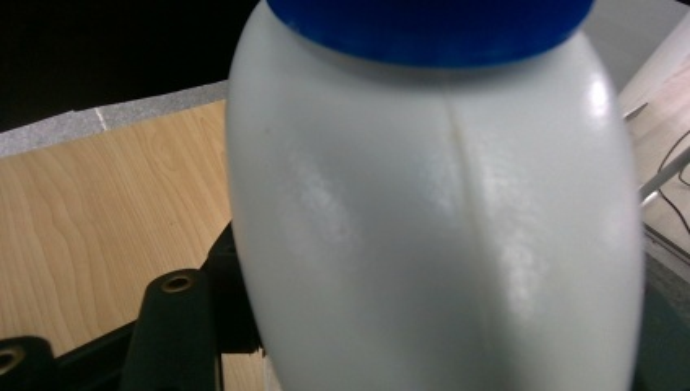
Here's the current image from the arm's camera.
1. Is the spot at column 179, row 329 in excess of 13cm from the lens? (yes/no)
No
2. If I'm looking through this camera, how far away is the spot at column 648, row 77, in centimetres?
132.2cm
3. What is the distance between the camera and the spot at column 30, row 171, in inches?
15.5in
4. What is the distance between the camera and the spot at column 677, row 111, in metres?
1.893m
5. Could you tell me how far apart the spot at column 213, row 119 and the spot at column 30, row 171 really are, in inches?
8.3in
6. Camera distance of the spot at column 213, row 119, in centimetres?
48.6cm
